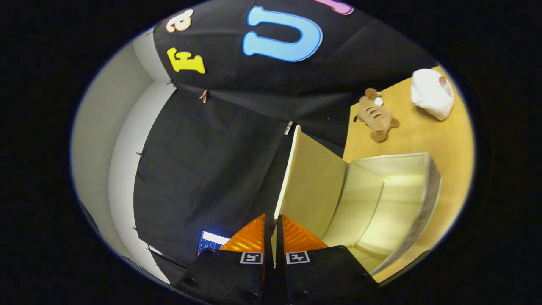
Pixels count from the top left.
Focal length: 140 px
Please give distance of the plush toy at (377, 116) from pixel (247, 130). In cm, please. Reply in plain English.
Just about 79.4 cm.
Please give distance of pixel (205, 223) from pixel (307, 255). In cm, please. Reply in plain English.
Just about 106.0 cm.
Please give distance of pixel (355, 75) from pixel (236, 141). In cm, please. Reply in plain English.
Just about 84.7 cm.
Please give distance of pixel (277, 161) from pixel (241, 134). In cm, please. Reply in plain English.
Just about 33.1 cm.
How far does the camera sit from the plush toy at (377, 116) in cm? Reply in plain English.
I'd say 35.6 cm.
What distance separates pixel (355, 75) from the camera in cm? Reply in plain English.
Looks like 42.2 cm.
